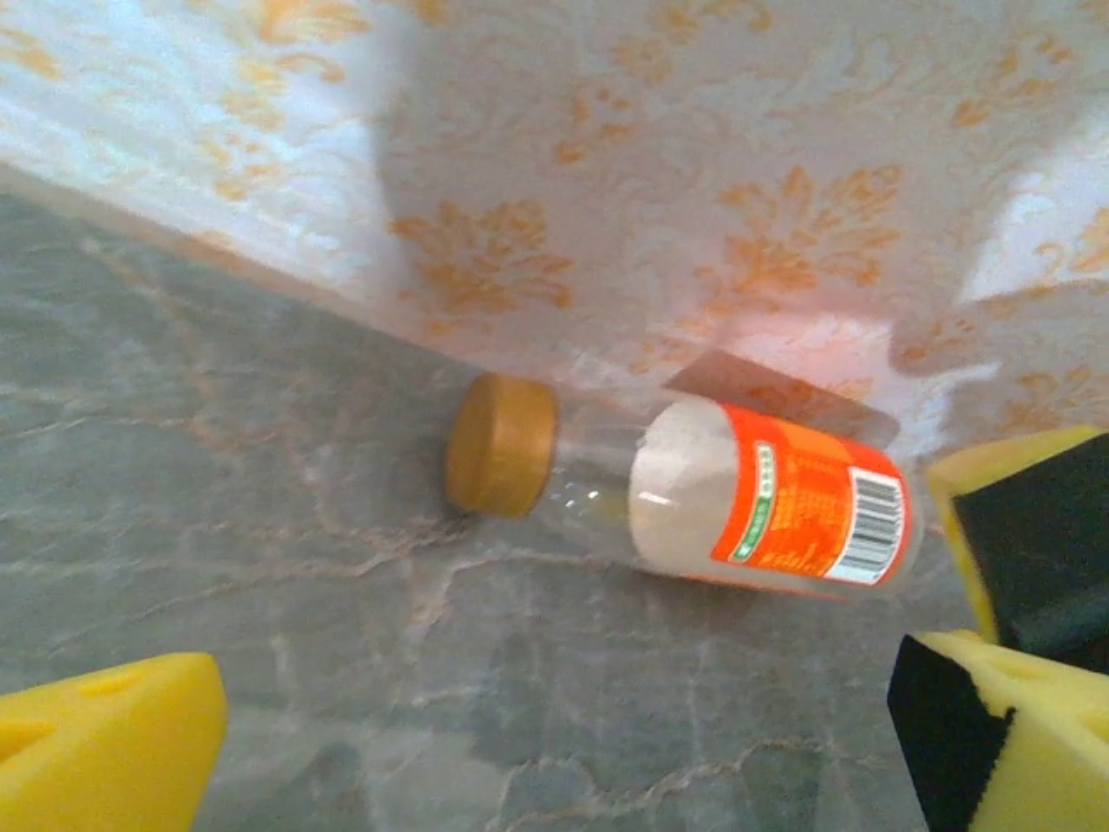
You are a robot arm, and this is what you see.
After a horizontal flip of the picture, would the orange cap at <506, 423> sit further to the left or right than the bottle at <676, 484>?
right
For someone facing the camera, would it be right to tell them the orange cap at <506, 423> is on their left compared to the bottle at <676, 484>?
no
